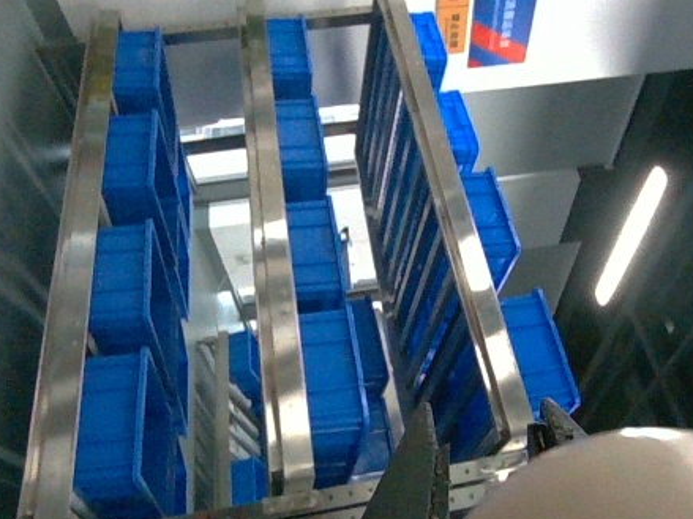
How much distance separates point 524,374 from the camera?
5.313 ft

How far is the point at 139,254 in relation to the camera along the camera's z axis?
1955mm

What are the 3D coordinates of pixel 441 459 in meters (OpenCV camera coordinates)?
(0.015, 0.032, 0.100)

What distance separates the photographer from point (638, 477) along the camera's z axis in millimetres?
66

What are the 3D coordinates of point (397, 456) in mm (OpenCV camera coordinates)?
(7, 27, 87)

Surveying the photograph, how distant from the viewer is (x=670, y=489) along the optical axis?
2.50 inches

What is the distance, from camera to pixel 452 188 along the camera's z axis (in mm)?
1936

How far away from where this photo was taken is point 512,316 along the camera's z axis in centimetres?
172.0

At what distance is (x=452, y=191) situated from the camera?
6.319 ft

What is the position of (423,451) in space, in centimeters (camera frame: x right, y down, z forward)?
(1.1, 2.7, 8.6)

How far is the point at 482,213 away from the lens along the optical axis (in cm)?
199.5

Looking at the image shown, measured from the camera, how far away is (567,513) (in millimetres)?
66
